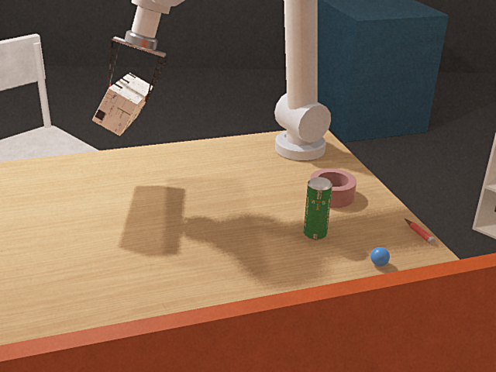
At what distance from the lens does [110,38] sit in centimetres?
458.1

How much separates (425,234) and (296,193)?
0.336 meters

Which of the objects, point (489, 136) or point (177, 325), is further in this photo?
point (489, 136)

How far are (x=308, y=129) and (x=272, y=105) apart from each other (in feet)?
8.120

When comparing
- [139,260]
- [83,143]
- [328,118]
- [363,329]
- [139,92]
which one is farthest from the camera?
[83,143]

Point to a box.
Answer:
[122,104]

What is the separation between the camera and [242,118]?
3.906 m

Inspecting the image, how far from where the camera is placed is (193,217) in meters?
1.441

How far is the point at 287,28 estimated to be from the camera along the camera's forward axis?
155.5 centimetres

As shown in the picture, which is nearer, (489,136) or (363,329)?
(363,329)

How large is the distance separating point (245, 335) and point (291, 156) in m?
1.137

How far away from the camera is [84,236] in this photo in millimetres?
1361

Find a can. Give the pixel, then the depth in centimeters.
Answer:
[317, 208], 133.0 centimeters

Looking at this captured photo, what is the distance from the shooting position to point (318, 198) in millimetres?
1317

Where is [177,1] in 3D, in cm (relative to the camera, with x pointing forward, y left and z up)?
(131.3, 14.9, 39.2)

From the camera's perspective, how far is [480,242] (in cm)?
276.8

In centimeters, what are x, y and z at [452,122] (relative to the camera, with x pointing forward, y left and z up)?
(394.1, -130.4, 40.7)

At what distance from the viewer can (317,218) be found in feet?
4.406

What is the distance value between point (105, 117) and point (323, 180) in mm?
485
